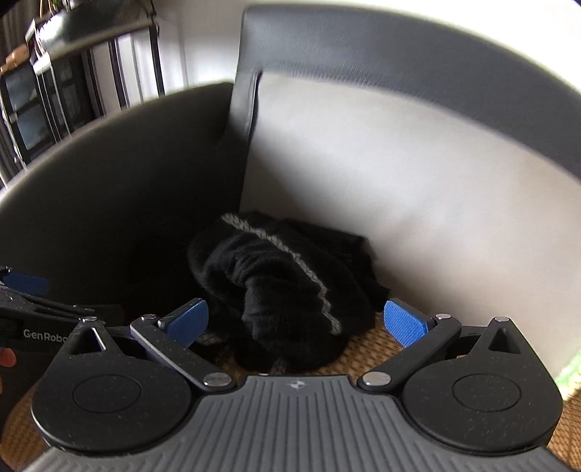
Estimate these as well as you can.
What's the length of the vector from the surface at (414, 352) to the surface at (405, 252)?
Answer: 37.6cm.
Compare the depth of the surface at (354, 291) and the surface at (232, 151). Which is farther?
Answer: The surface at (232, 151).
How much distance separates the camera from the surface at (499, 222)?
Answer: 31.4cm.
Quick one: depth of the surface at (461, 303)?
Answer: 37.7cm.
closer one? the surface at (259, 25) / the surface at (414, 352)
Answer: The surface at (414, 352).
